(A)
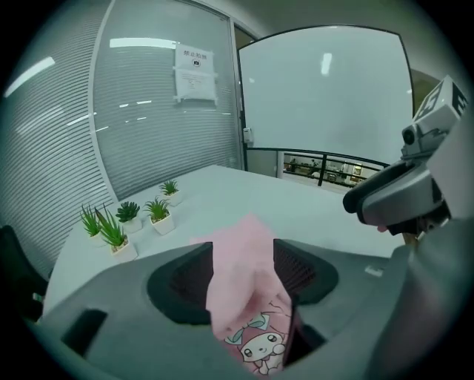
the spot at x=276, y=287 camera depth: 0.12 m
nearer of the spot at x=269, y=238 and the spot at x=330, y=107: the spot at x=269, y=238
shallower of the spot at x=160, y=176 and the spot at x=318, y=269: the spot at x=318, y=269
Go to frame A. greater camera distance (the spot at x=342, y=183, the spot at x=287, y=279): the spot at x=342, y=183
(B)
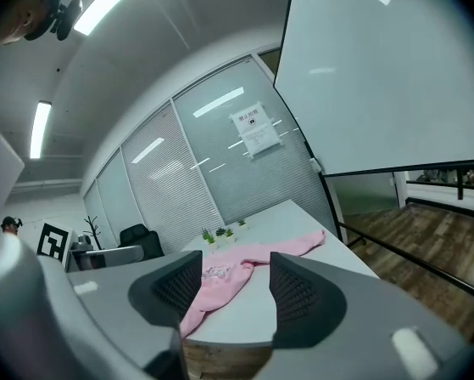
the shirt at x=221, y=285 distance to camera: 0.36 m
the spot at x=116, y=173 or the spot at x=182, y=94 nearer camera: the spot at x=182, y=94
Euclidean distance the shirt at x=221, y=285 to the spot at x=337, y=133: 0.90 m
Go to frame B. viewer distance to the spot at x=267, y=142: 1.13 m
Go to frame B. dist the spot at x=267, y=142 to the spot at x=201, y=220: 1.03 m
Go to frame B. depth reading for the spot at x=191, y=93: 1.24 m
